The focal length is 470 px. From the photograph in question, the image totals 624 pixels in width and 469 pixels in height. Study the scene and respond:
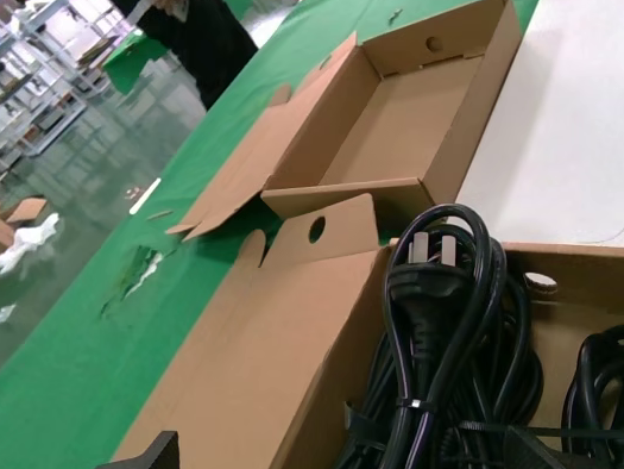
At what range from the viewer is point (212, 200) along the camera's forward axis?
2.047ft

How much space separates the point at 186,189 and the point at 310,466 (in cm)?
52.1

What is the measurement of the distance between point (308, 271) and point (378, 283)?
7.2 centimetres

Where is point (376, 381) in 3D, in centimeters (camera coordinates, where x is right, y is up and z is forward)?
(3.7, -8.5, 26.7)

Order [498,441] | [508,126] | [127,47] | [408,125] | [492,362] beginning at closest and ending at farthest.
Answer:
[498,441]
[492,362]
[508,126]
[408,125]
[127,47]

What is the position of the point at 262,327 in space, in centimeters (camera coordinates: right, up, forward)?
(-3.8, -7.1, 35.6)

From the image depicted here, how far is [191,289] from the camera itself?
0.509 metres

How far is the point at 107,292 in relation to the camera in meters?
0.626

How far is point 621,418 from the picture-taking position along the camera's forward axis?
19.8cm

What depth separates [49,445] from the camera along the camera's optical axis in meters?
0.473

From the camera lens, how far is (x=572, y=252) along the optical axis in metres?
0.216

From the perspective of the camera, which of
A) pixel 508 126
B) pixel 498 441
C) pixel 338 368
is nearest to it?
pixel 498 441

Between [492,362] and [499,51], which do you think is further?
[499,51]

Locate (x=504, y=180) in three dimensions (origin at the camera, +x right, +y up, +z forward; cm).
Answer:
(14.8, 4.1, 35.4)

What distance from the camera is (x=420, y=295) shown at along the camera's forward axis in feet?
0.665

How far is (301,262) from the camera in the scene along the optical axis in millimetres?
376

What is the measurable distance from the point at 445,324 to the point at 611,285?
9.1 centimetres

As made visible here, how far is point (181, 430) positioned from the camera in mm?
345

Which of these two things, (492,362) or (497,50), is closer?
(492,362)

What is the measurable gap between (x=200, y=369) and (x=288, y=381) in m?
0.130

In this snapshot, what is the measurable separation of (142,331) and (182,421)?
18.9cm

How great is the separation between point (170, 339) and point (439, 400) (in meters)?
0.346
